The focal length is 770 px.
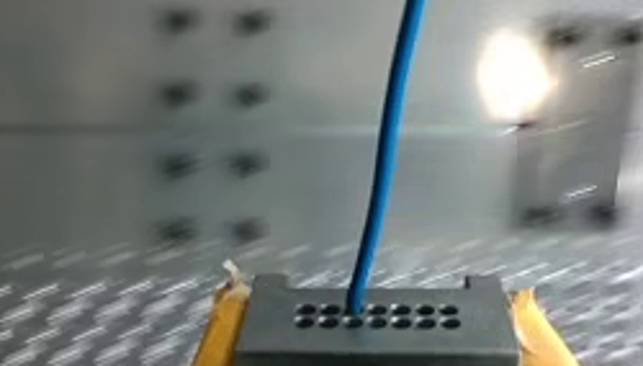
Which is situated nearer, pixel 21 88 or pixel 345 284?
pixel 21 88

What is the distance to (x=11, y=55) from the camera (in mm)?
331

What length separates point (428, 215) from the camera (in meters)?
0.360

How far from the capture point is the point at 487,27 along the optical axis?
346 millimetres

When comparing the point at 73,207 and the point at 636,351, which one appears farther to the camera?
the point at 636,351

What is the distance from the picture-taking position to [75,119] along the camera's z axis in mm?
338

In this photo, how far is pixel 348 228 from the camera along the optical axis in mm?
358

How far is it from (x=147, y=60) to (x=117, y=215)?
0.069 metres

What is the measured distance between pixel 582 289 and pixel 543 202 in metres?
0.051

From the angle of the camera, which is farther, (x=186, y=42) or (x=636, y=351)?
(x=636, y=351)

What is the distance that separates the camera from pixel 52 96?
33.5 centimetres

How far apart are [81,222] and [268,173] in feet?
0.277

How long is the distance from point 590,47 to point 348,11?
111 millimetres

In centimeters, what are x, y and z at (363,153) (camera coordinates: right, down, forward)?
(1.9, -1.3, 35.2)

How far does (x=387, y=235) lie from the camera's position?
36.0cm

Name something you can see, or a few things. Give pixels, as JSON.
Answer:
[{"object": "grey connector", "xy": [376, 338]}, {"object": "blue cable", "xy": [397, 96]}]

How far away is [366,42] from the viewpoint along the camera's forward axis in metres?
0.343

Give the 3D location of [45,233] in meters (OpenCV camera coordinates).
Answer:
(-0.120, 0.022, 0.346)
